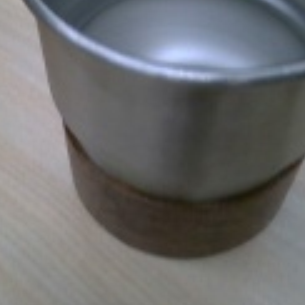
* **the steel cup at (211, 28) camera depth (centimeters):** 14.7
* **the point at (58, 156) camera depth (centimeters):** 17.2
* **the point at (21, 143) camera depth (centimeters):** 17.4
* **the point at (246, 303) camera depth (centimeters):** 15.1
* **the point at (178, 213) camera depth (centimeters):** 13.3
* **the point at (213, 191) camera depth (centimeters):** 12.4
